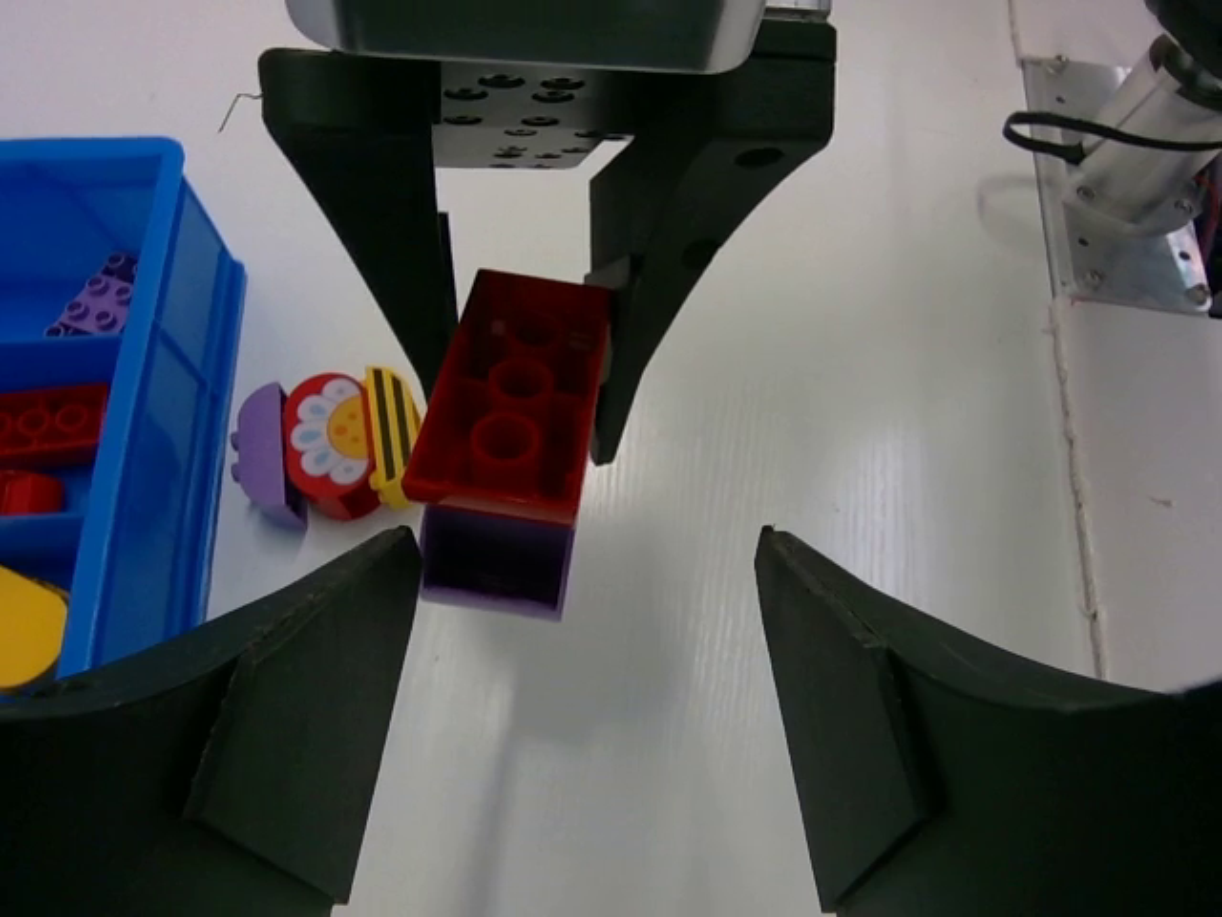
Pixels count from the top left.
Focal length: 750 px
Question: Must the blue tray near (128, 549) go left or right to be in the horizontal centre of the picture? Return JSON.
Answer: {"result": "right"}

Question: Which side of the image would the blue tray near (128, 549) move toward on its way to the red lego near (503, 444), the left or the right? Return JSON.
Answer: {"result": "right"}

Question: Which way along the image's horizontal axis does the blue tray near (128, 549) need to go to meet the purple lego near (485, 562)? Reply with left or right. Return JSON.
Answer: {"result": "right"}

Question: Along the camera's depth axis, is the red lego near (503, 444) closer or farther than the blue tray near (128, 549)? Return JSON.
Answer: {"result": "closer"}

